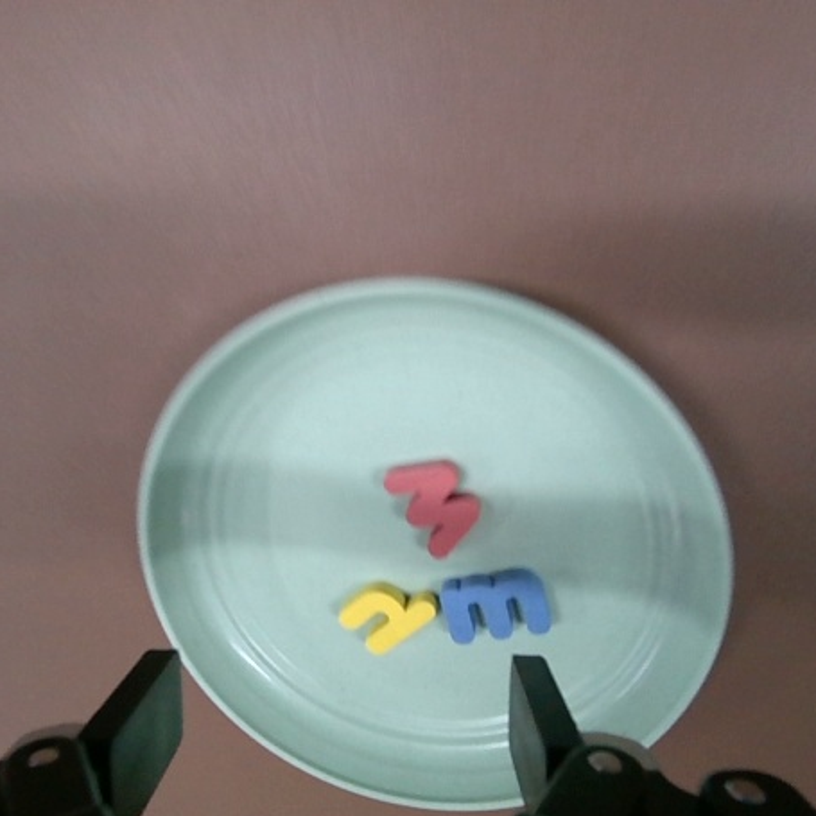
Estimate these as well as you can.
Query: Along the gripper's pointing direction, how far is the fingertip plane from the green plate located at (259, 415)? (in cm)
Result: 8.6 cm
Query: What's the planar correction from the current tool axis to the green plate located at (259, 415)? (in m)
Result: 0.036 m to the left / 0.063 m up
